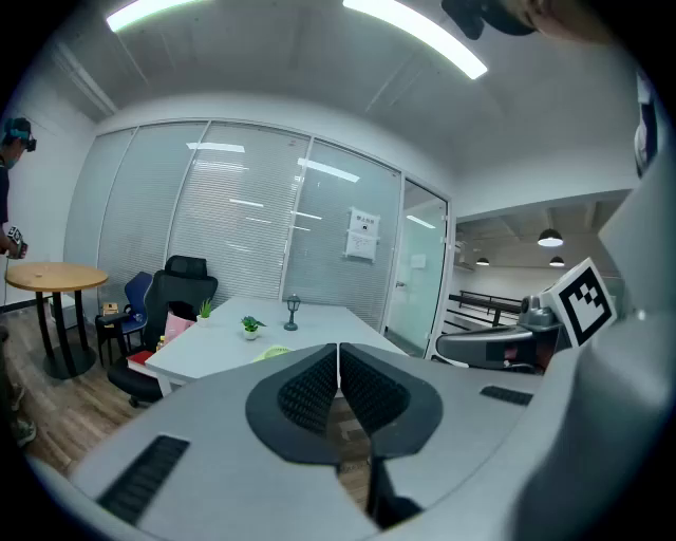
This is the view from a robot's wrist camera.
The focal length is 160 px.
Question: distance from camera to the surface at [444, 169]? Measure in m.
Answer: 1.990

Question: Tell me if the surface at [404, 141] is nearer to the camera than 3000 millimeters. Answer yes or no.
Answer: Yes

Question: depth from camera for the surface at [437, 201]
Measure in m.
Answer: 2.074

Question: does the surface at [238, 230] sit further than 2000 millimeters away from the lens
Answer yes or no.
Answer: No

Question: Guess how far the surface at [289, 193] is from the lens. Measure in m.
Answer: 1.342

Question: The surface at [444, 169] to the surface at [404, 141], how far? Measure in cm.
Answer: 83.4

